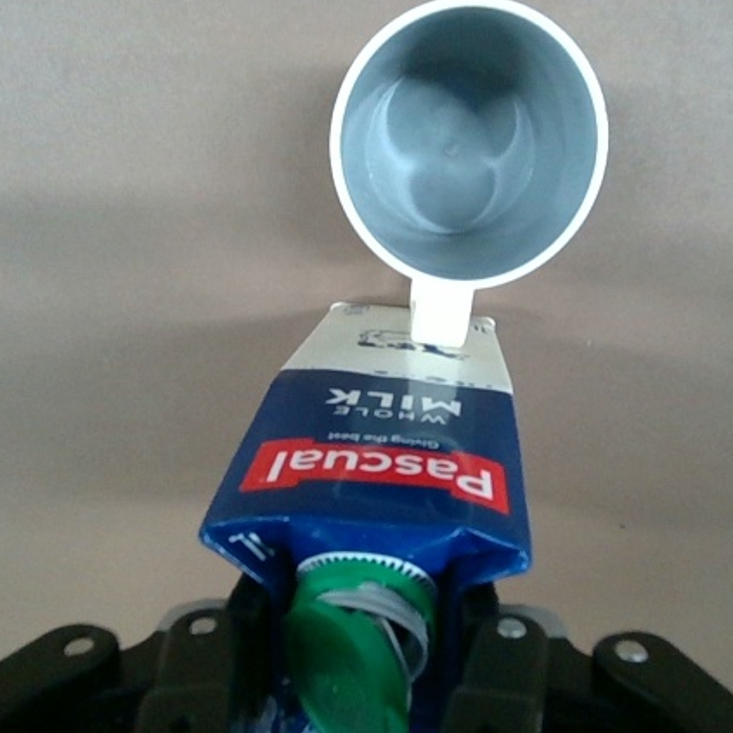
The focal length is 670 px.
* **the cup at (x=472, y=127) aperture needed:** 8.2 cm
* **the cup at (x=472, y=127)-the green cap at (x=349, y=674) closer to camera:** the green cap
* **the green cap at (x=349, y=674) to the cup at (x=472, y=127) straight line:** 21.1 cm
